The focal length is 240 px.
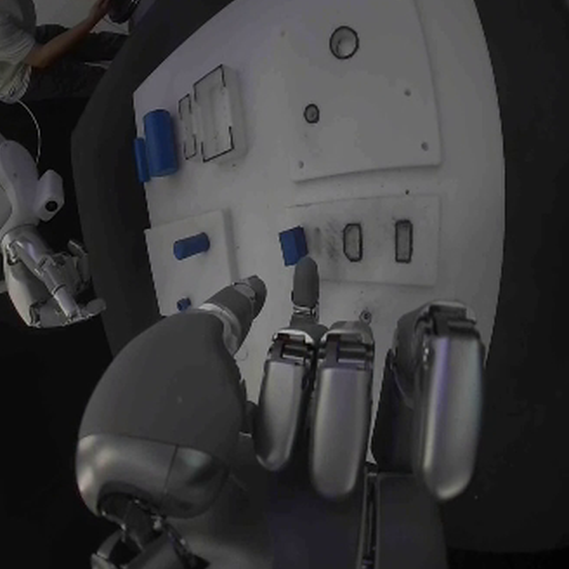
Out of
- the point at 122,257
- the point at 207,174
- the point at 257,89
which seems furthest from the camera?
the point at 122,257

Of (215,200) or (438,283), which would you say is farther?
(215,200)

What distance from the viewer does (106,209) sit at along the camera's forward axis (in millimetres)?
332

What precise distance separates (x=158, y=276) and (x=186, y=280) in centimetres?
5.5

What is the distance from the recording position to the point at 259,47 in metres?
0.163

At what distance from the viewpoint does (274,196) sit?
194 millimetres

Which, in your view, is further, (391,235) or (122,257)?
(122,257)

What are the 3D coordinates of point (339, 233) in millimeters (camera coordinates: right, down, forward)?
(40, -30, 171)

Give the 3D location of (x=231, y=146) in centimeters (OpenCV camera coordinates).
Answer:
(-4.0, -9.0, 17.7)

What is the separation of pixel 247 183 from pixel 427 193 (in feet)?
0.473

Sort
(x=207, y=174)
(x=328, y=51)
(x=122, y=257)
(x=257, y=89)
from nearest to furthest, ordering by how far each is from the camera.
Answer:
(x=328, y=51) → (x=257, y=89) → (x=207, y=174) → (x=122, y=257)

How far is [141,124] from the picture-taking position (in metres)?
0.240

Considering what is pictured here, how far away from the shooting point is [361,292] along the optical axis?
18.1cm

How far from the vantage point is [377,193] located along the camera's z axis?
15.9cm

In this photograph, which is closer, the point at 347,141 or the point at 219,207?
the point at 347,141

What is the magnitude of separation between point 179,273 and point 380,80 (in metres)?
0.243

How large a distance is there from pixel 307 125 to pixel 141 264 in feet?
0.949

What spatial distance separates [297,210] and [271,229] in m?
0.032

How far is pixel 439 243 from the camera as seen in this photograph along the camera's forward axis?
147 millimetres

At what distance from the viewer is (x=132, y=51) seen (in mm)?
224

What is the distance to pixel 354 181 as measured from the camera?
163 mm

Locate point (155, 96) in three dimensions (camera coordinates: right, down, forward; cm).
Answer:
(-14.4, -18.4, 22.0)

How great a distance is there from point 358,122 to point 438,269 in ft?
0.316
